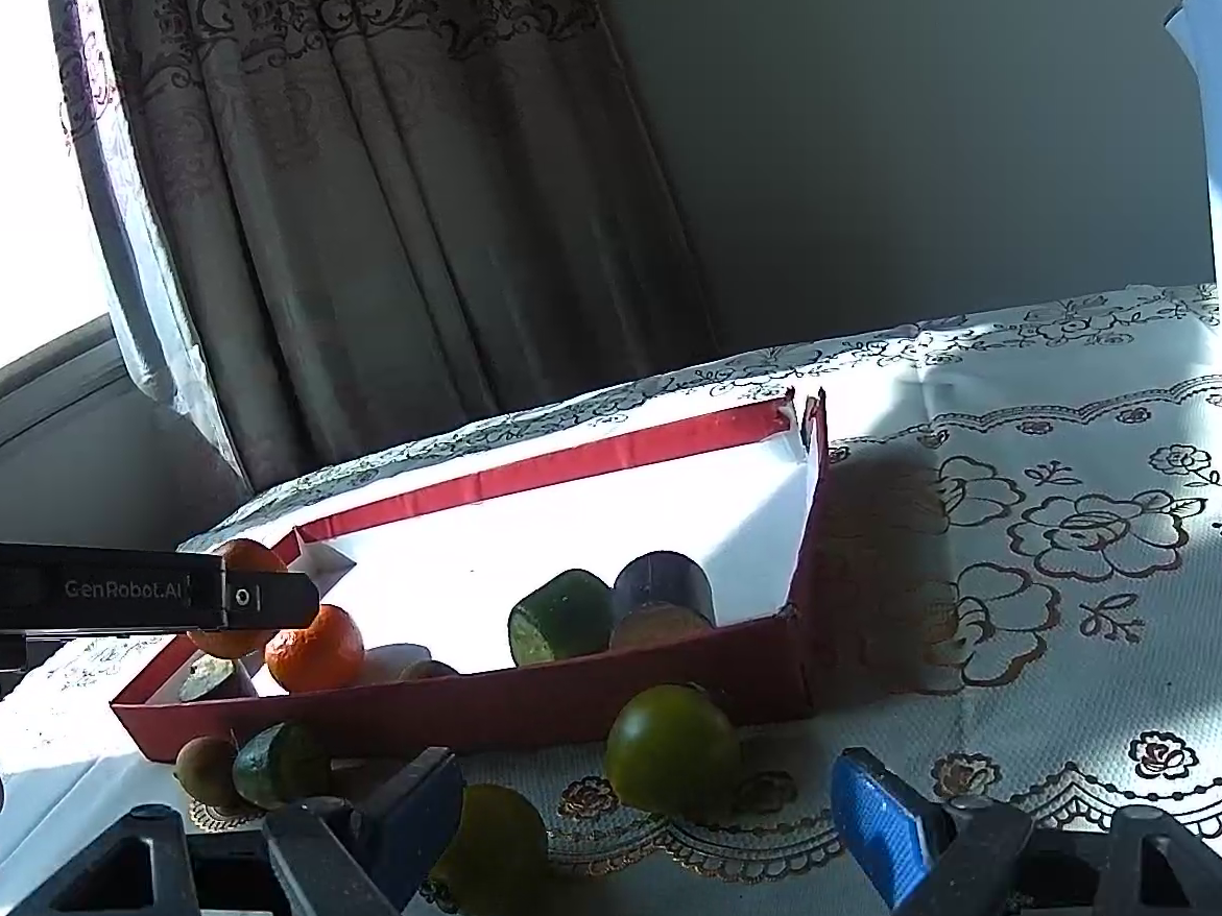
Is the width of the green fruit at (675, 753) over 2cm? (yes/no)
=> Yes.
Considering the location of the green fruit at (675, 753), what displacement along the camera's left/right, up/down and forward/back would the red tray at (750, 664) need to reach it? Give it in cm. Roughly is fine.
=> Left 2cm, then down 2cm, then back 2cm.
